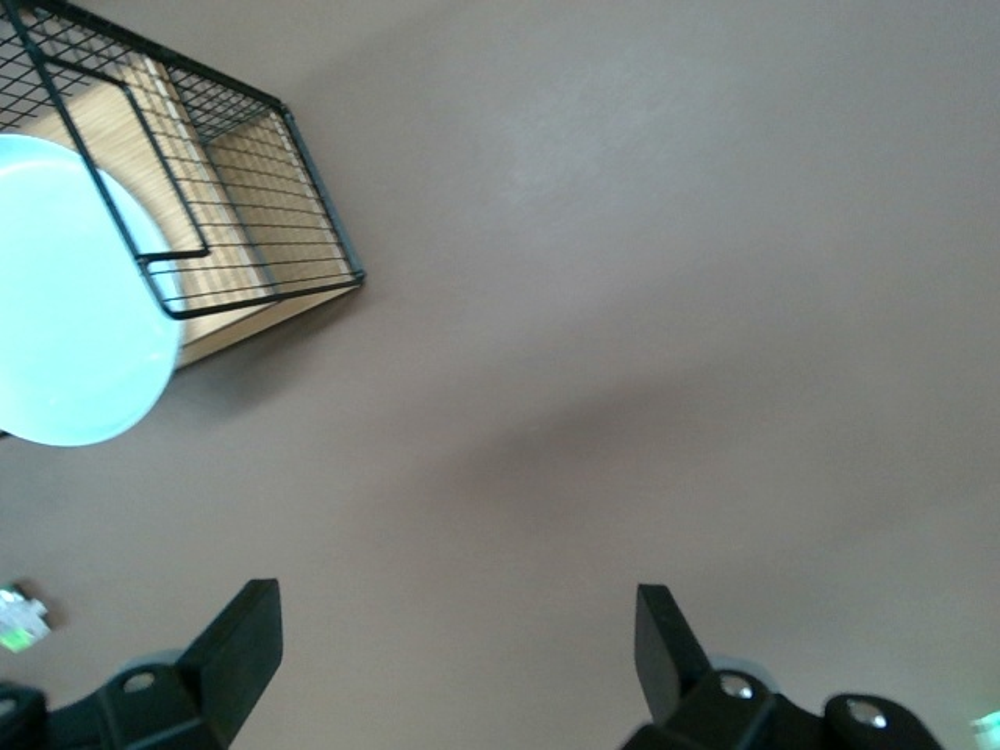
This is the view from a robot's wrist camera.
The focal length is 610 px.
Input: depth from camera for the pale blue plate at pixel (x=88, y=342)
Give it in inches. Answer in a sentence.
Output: It's 15.0 in away.
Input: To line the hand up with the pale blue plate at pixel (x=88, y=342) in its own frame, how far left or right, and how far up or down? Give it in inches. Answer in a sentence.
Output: Move the gripper 9.9 in left and 2.2 in up.
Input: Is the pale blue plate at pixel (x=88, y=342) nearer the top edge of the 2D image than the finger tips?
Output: Yes.
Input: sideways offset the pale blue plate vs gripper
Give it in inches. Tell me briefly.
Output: Just about 9.9 in left.
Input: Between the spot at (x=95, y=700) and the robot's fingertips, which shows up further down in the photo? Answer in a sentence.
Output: In the photo, the spot at (x=95, y=700) appears further down.
